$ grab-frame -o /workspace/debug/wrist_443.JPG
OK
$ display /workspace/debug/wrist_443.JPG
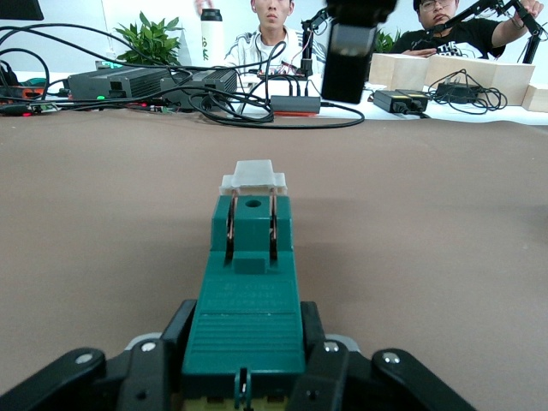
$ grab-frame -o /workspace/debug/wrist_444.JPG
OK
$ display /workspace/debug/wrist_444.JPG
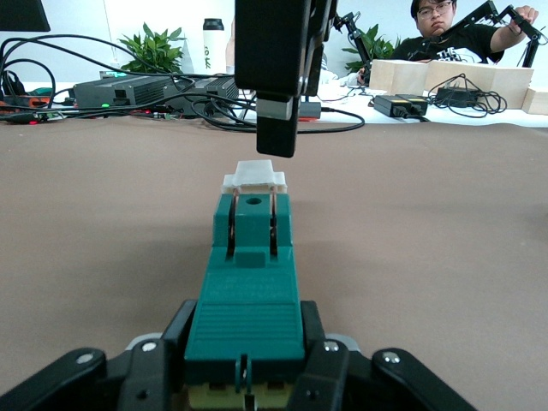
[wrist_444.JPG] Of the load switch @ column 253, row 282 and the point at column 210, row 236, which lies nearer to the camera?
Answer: The load switch @ column 253, row 282
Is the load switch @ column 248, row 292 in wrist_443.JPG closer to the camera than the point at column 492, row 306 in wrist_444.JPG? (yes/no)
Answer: Yes
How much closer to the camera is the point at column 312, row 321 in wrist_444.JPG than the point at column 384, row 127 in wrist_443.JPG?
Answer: 397 mm
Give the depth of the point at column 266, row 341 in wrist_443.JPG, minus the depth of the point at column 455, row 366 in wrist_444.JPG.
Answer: -24 mm
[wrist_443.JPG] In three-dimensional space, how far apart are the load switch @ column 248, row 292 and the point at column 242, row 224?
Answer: Approx. 36 mm
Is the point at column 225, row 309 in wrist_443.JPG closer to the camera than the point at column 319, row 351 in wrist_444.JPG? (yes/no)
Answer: No
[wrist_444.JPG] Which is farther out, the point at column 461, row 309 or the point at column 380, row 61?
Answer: The point at column 380, row 61
